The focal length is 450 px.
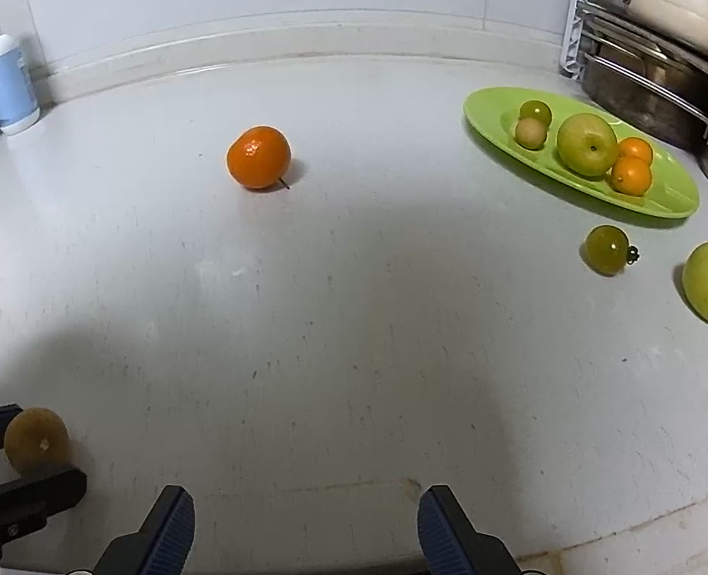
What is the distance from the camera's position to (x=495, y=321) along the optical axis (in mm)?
209

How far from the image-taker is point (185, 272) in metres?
0.228

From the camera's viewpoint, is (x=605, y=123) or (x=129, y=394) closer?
(x=129, y=394)

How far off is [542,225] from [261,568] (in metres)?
0.248

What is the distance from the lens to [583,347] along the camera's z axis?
0.657ft

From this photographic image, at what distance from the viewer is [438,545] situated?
3.63 inches

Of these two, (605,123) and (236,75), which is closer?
(605,123)

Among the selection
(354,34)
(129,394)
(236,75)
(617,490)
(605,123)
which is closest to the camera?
(617,490)

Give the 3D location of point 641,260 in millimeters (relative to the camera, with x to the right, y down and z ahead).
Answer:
(190, -27, 257)

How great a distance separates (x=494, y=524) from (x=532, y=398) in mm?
59

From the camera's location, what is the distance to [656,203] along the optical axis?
0.946 ft

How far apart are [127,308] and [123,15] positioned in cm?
48.2

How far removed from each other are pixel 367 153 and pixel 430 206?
0.078 metres

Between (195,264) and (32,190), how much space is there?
0.218 meters

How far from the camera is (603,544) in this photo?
0.430 ft

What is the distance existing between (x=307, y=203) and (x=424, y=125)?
159 mm

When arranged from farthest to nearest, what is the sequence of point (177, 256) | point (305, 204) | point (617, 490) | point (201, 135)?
point (201, 135), point (305, 204), point (177, 256), point (617, 490)

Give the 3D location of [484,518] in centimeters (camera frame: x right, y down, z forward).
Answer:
(4.8, 7.9, 14.0)

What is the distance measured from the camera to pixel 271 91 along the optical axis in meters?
0.433

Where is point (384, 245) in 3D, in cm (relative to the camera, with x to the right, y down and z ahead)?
(1.7, -2.3, 24.6)

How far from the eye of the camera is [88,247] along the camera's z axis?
24.8 cm

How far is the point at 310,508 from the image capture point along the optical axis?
0.464ft

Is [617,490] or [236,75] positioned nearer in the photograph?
[617,490]
